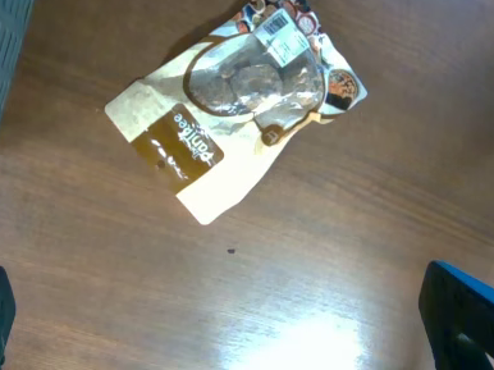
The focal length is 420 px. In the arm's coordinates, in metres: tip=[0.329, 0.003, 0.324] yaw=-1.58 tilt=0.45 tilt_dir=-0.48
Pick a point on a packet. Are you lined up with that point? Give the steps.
Packet: pixel (209, 118)
Going straight down, the gripper lands at: (150, 154)
Offset right in the picture: about 0.057 m
Offset up in the picture: about 0.036 m
Picture right, in the arm's axes = (cos(yaw), sin(yaw)) = (cos(-1.58), sin(-1.58)) = (-0.009, -1.000)
Picture up, in the arm's axes = (-sin(yaw), cos(yaw)) = (1.000, -0.009)
Move = offset right * picture right + offset up * picture up = 0.057 * (-0.009, -1.000) + 0.036 * (1.000, -0.009) = (0.035, -0.057) m
Target = tip + move = (0.329, 0.003) + (0.035, -0.057) = (0.364, -0.054) m
Distance to move = sqrt(0.035^2 + (-0.057)^2) = 0.067 m
Lined up (within 0.02 m)? 0.067 >= 0.02, so no
